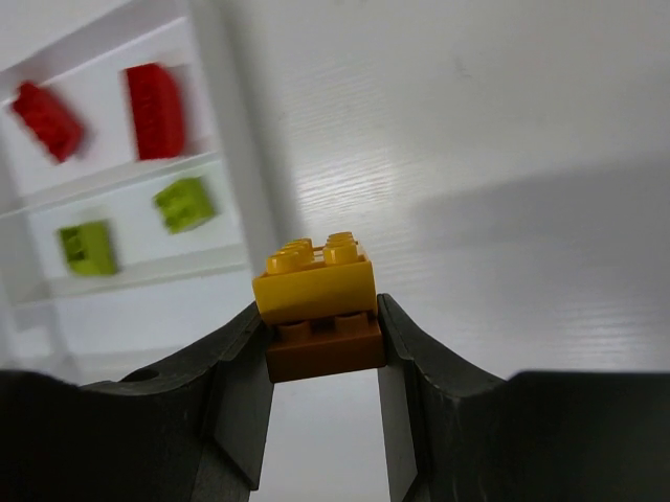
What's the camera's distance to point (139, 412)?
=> 1.9 inches
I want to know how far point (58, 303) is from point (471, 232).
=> 15.2 inches
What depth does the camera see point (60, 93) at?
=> 13.2 inches
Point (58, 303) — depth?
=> 15.4 inches
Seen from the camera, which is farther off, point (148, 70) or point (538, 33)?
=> point (148, 70)
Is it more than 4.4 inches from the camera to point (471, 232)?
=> yes
